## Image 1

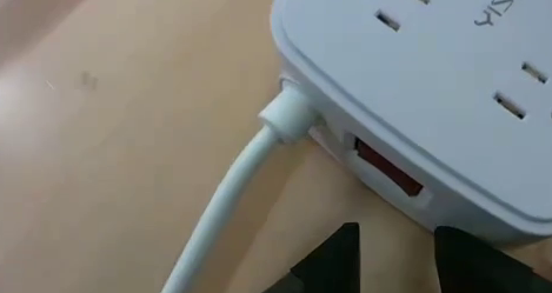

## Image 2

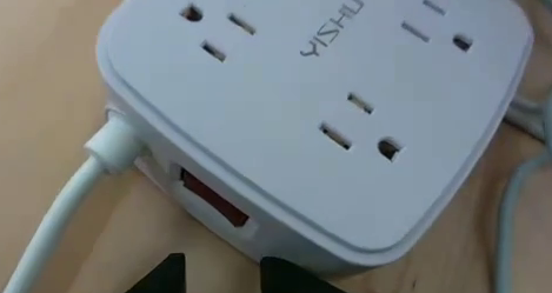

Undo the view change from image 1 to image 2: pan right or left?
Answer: left
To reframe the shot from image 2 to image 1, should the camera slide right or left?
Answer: left
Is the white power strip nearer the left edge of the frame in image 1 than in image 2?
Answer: no
